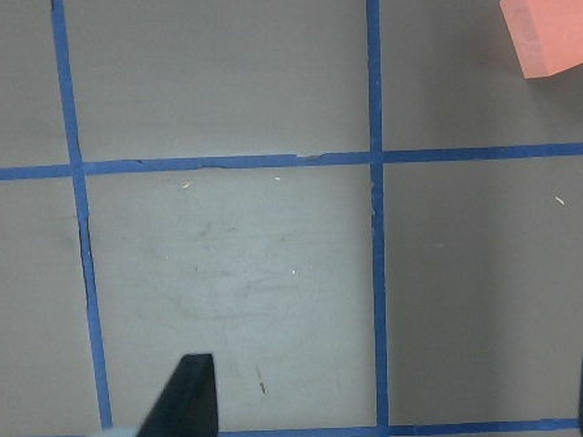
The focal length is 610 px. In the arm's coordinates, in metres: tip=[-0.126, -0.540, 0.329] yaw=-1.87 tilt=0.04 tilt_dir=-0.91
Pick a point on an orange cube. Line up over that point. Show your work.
Orange cube: pixel (564, 18)
Going straight down, the gripper lands at: (368, 192)
Offset right in the picture ≈ 0.132 m
Offset up in the picture ≈ 0.124 m
Picture right, in the arm's axes = (cos(yaw), sin(yaw)) = (cos(-1.87), sin(-1.87)) = (-0.295, -0.956)
Picture up, in the arm's axes = (-sin(yaw), cos(yaw)) = (0.956, -0.295)
Move = offset right × picture right + offset up × picture up = 0.132 × (-0.295, -0.956) + 0.124 × (0.956, -0.295) = (0.080, -0.163) m
New position = tip + move = (-0.126, -0.540) + (0.080, -0.163) = (-0.046, -0.703) m
Distance to move = √(0.080² + (-0.163)²) = 0.182 m
Already lined up (within 0.02 m)? 0.182 ≥ 0.02, so no
